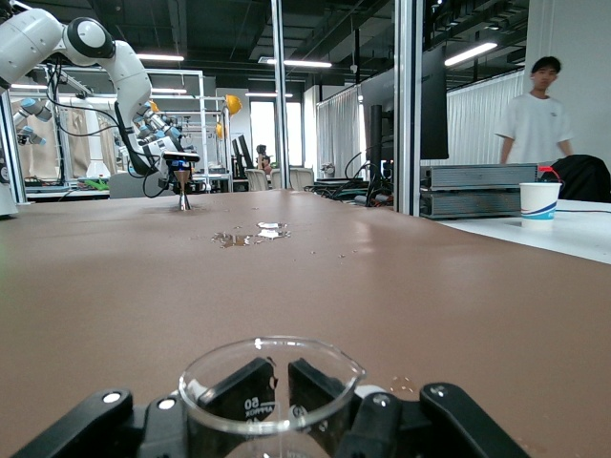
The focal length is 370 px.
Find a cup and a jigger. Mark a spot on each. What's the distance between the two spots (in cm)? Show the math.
Cup: pixel (262, 396), depth ≈ 13.2 cm
Jigger: pixel (181, 176), depth ≈ 112.4 cm
Offset in the image plane ≈ 43.1 cm
Depth offset = 112.4 - 13.2 = 99.2 cm
Straight-line distance = sqrt(offset in the image plane^2 + depth offset^2) = sqrt(43.1^2 + 99.2^2) = 108.2 cm
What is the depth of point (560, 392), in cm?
19.1
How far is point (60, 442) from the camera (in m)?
0.084
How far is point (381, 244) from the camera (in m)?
0.554
